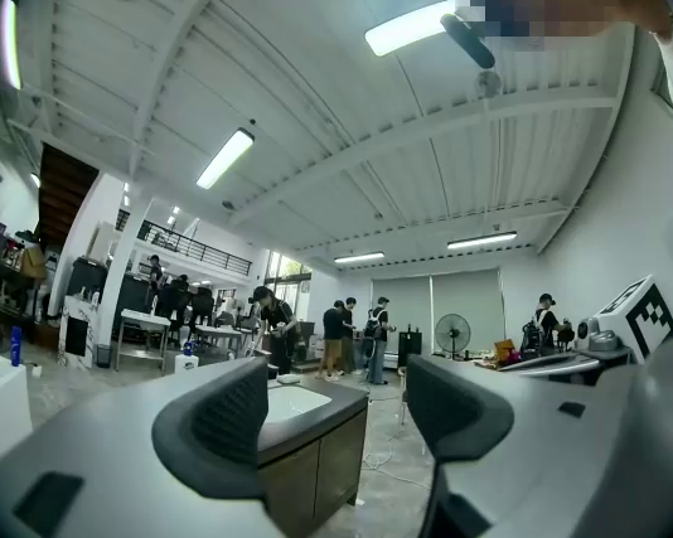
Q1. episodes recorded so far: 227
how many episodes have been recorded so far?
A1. 227 episodes have been recorded so far.

Q2. Looking at this photo, what's the depth of the spot at pixel (x=482, y=275)? Use m. Just the number.
A2. 4.40

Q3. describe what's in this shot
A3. A wide fisheye view past two dark-padded gripper jaws shows a sink in a dark countertop, with several people working around a white, high-ceilinged workshop with a fan and strip lights.

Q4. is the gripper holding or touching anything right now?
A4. No, there's nothing between the jaws and they don't appear to be touching anything.

